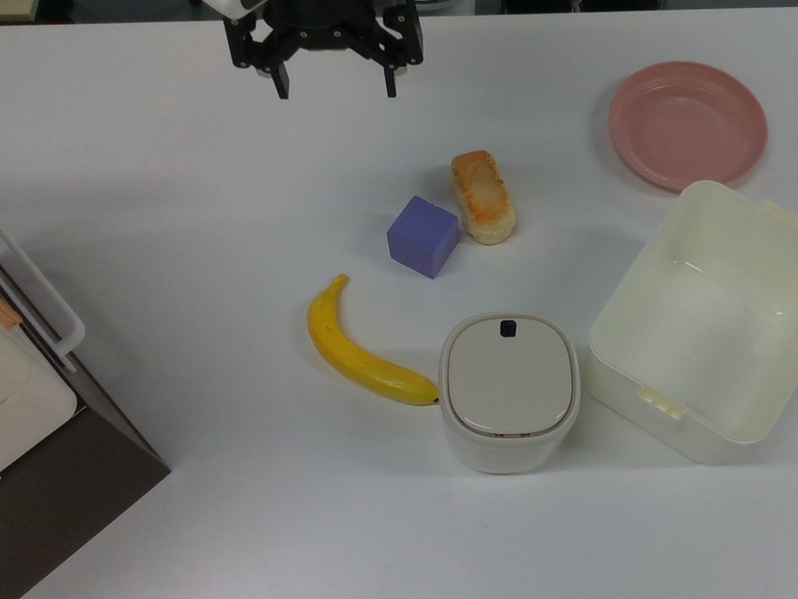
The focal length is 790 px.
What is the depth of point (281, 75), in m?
0.667
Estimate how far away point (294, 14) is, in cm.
55.7
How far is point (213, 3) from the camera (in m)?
0.490
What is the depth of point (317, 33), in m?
0.610
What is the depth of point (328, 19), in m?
0.564
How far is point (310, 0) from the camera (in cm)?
54.5
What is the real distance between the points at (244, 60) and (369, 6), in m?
0.115
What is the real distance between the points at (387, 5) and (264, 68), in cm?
12.0
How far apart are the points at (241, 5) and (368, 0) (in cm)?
13.2
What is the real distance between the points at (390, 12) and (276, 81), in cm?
12.4
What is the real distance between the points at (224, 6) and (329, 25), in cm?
9.8
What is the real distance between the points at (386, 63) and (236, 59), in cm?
12.0
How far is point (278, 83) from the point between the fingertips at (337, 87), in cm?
5.2
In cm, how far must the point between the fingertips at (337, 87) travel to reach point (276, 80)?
5.4
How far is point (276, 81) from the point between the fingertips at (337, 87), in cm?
5.4
